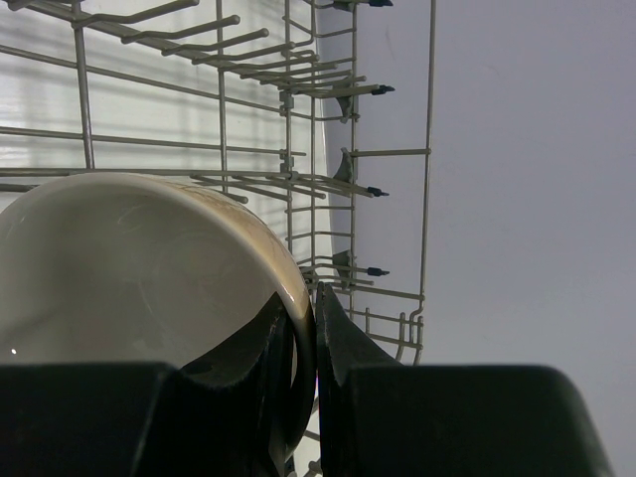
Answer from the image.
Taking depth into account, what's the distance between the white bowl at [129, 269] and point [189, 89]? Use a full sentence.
A straight line from the white bowl at [129, 269] to point [189, 89] would be 20.1 cm long.
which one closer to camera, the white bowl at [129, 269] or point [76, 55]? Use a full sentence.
In the depth comparison of the white bowl at [129, 269] and point [76, 55], the closer one is the white bowl at [129, 269].
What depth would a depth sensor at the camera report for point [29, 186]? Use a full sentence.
From the lens, point [29, 186] is about 22.0 cm away.
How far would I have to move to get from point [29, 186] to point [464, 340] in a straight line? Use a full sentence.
Between point [29, 186] and point [464, 340], the distance is 50.1 cm.
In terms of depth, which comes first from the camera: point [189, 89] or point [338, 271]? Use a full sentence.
Between point [189, 89] and point [338, 271], the one more in the foreground is point [189, 89].
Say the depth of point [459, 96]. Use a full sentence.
Point [459, 96] has a depth from the camera of 47.1 cm.
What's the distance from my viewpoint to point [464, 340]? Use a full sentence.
The scene depth at point [464, 340] is 52.7 cm.
